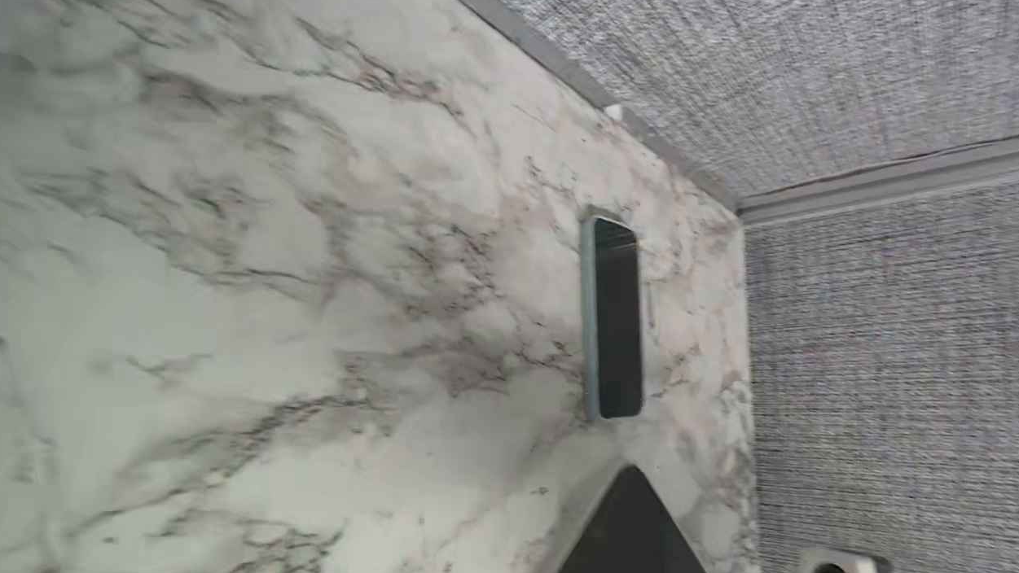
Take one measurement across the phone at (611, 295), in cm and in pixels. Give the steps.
Actual span ~ 14.8 cm
Opposite edges: (610, 219), (614, 418)
Span in pixels = sqrt((614 - 610)**2 + (418 - 219)**2) = 199 px
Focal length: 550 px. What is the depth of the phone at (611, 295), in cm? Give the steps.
Distance from the camera = focal length * actual span / span in pixels = 550 * 14.8 / 199 = 40.9 cm
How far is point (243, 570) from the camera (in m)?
0.208
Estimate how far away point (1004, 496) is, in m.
0.628
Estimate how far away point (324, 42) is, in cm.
25.6
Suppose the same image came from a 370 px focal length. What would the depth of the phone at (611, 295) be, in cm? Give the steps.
Distance from the camera = focal length * actual span / span in pixels = 370 * 14.8 / 199 = 27.5 cm
